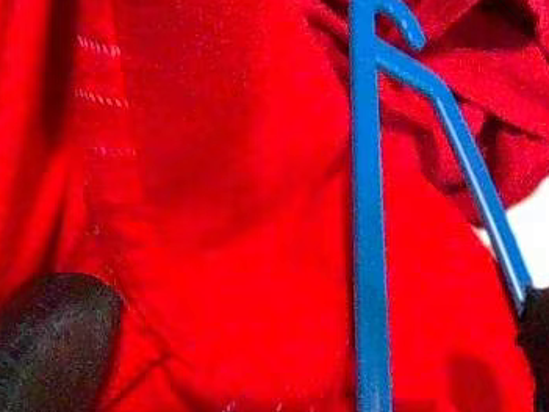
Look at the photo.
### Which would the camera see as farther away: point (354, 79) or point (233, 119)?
point (354, 79)

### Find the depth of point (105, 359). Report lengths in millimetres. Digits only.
93

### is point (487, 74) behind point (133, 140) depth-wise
Yep.

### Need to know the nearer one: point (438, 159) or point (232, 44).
point (232, 44)

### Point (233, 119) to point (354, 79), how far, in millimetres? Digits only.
41

